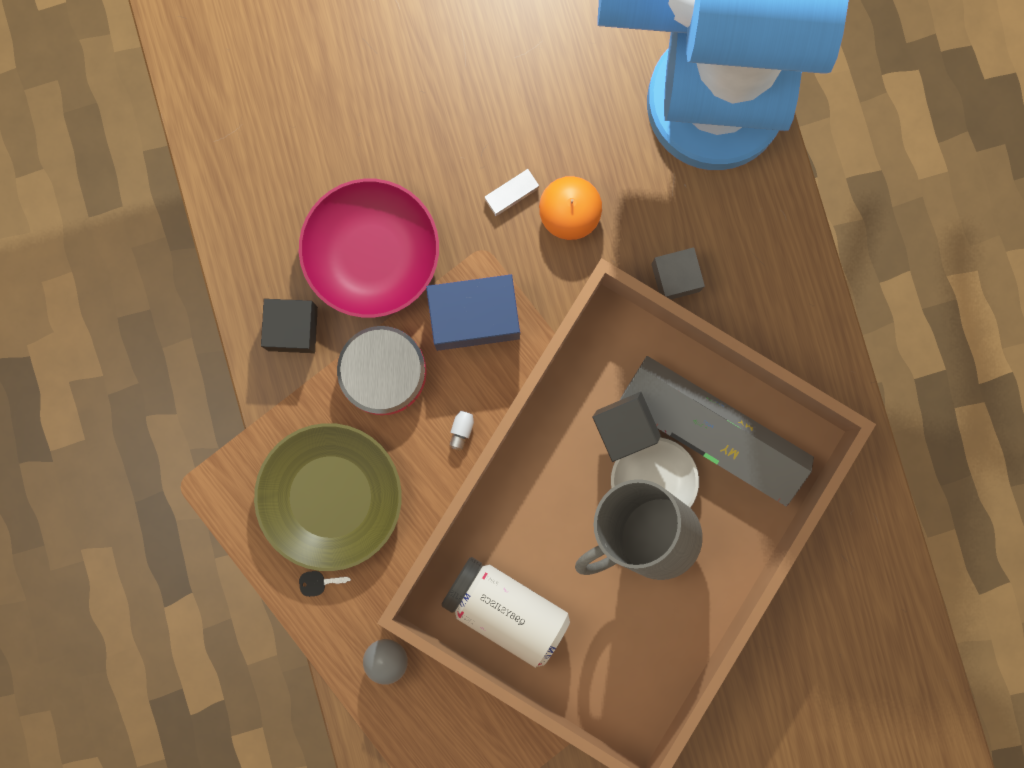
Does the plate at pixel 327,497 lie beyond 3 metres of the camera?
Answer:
no
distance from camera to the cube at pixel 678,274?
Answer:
approximately 1.50 metres
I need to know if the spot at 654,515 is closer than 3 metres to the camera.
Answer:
yes
